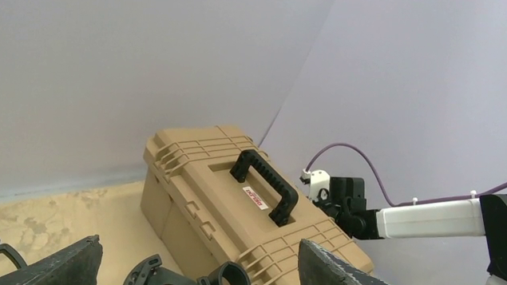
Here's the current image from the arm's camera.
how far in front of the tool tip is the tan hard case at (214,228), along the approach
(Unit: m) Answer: Still 0.239 m.
